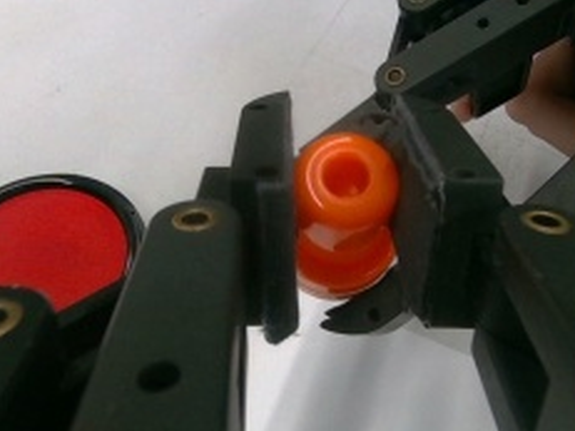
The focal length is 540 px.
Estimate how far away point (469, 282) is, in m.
0.086
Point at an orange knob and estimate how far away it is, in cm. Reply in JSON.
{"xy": [344, 168], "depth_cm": 10.4}
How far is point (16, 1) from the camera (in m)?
0.263
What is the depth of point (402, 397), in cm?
18.1
